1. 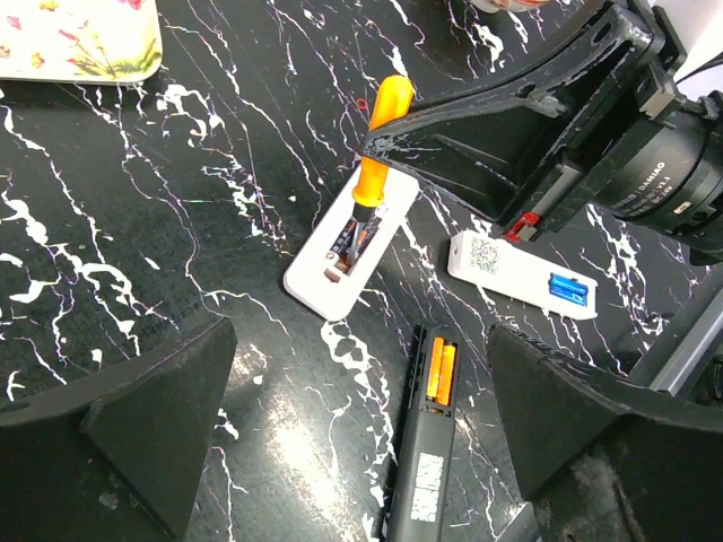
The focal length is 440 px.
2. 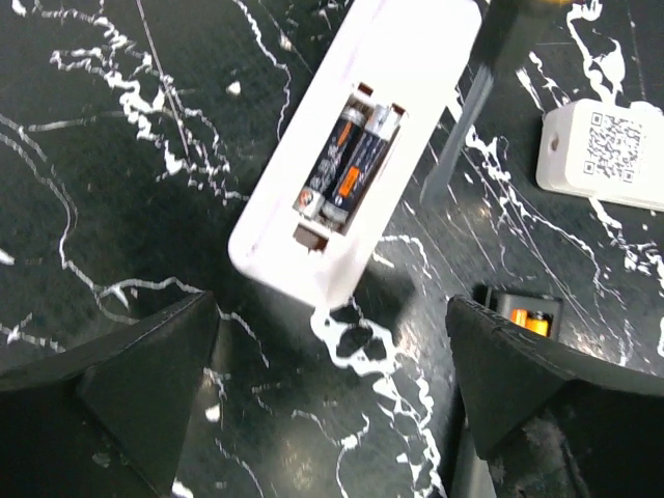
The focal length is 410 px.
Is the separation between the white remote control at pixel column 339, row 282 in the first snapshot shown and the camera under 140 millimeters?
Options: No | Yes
No
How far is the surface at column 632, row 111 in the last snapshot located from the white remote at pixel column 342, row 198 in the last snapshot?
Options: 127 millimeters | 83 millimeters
127 millimeters
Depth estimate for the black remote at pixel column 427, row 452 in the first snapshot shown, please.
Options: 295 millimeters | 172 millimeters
295 millimeters
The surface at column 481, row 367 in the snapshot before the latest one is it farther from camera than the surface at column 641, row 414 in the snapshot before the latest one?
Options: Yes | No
Yes
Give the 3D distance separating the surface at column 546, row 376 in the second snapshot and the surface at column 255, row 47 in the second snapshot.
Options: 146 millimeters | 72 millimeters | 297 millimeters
146 millimeters
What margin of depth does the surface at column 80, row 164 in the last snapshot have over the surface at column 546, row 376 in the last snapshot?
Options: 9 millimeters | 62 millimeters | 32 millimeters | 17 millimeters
62 millimeters
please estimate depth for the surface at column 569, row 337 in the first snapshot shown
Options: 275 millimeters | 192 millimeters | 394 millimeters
394 millimeters
